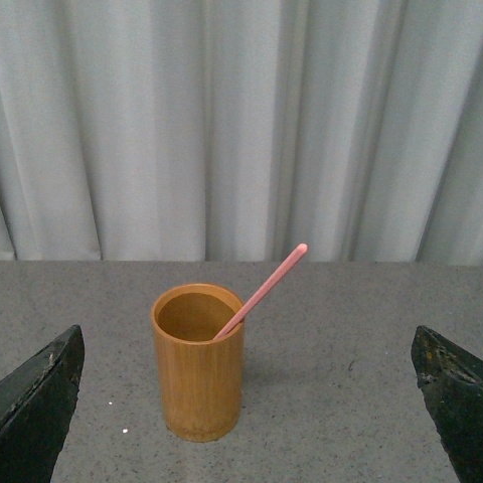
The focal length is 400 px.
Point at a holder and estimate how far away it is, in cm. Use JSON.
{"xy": [199, 387], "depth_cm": 34.0}
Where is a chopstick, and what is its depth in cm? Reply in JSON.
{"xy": [263, 292], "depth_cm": 30.3}
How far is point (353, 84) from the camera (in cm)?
53.3
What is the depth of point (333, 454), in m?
0.369
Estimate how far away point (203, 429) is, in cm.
37.0
